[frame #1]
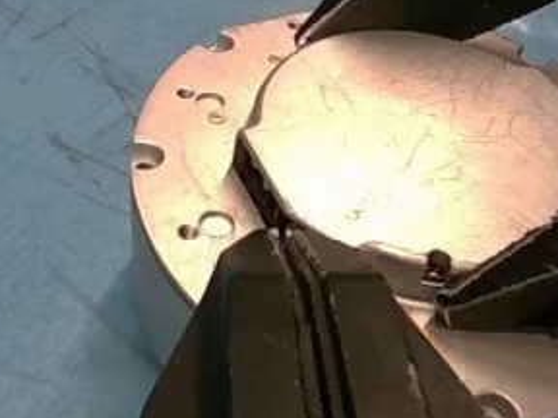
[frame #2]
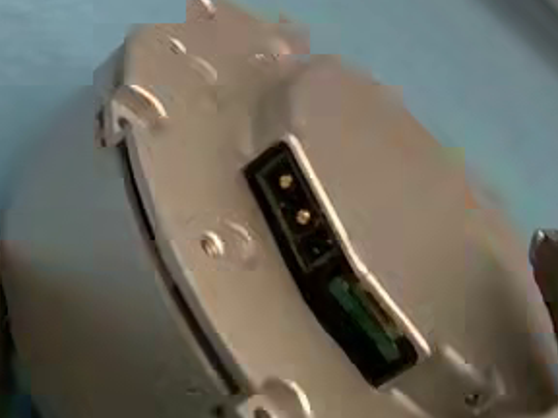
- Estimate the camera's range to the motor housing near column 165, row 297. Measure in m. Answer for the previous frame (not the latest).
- Around 0.115 metres.
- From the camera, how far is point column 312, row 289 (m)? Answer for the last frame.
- I'd estimate 0.088 metres.
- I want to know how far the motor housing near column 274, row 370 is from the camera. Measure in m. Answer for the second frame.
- Estimated at 0.076 metres.
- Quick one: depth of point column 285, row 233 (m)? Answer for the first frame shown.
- I'd estimate 0.109 metres.
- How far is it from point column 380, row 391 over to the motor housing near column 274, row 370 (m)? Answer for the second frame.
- roughly 0.017 metres
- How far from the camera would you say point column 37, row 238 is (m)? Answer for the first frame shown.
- It's 0.156 metres away.
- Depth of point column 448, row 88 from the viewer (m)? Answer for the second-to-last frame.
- Approximately 0.132 metres.
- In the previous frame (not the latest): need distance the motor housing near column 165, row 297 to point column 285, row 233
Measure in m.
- approx 0.021 metres
